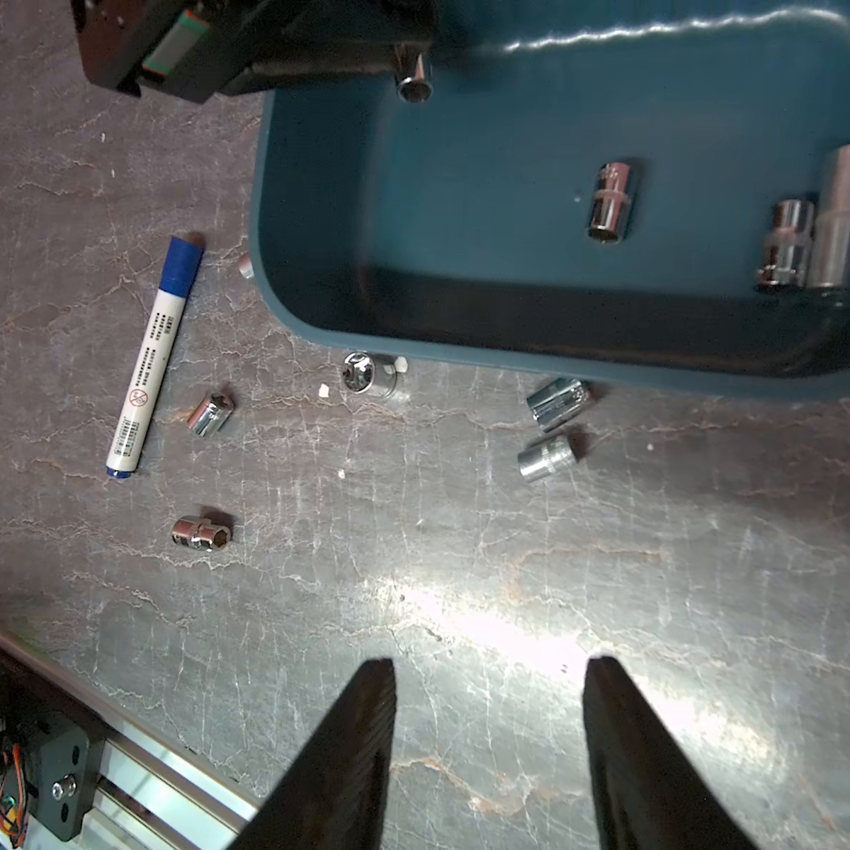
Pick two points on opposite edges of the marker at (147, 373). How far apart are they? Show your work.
Real size ≈ 14.3 cm
Endpoints: (116, 478), (188, 242)
Apparent size = √((188 - 116)² + (478 - 242)²) = 247 px
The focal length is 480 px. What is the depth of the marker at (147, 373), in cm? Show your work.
Depth = focal length × real size / apparent size = 480 × 14.3 / 247 = 27.8 cm
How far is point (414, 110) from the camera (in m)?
0.248
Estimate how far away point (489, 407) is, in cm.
22.9
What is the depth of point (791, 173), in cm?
18.7
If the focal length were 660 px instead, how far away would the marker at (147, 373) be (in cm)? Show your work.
Depth = focal length × real size / apparent size = 660 × 14.3 / 247 = 38.2 cm
